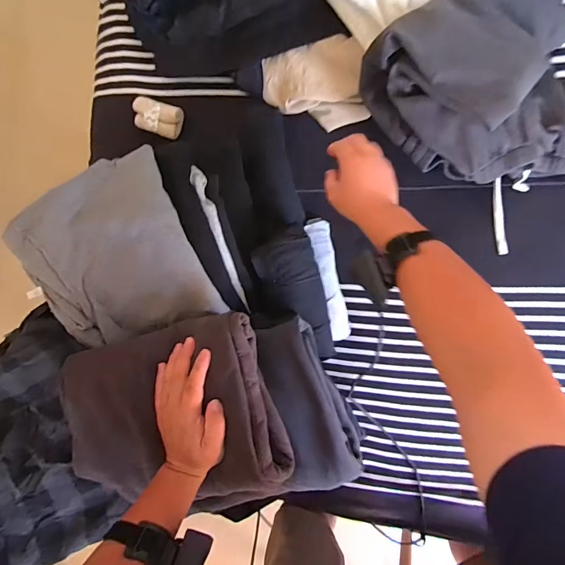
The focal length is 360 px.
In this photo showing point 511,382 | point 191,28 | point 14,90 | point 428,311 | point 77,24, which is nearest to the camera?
point 511,382

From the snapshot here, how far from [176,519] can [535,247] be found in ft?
2.29

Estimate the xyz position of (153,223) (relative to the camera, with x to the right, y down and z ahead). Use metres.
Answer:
(-0.182, -0.083, 0.526)

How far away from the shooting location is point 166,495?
45.0 centimetres

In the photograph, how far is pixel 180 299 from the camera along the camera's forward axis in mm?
548

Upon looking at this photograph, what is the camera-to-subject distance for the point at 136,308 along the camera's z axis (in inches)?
21.38

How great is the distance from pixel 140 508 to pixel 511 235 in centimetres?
68.2

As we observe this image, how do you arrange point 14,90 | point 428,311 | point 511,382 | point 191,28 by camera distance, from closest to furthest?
point 511,382, point 428,311, point 191,28, point 14,90

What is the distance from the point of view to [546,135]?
559 millimetres

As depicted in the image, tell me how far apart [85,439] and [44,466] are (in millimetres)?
82

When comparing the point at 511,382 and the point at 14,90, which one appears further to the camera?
the point at 14,90

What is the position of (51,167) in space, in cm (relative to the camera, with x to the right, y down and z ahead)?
(-94.4, -47.3, 154.2)

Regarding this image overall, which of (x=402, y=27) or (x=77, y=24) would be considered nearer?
(x=402, y=27)

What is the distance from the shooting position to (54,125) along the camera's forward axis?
1.52 m

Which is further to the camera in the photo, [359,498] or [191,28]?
[359,498]

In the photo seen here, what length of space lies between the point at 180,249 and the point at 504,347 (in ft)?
1.37

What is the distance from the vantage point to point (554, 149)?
56.4 centimetres

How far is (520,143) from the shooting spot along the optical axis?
50.4 cm

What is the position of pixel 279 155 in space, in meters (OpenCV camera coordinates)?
(-0.004, -0.234, 0.673)

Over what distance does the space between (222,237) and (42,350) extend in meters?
0.29

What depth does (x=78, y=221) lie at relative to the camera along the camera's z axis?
51.8 cm

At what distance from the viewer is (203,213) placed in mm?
545

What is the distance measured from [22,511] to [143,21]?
84.1 centimetres
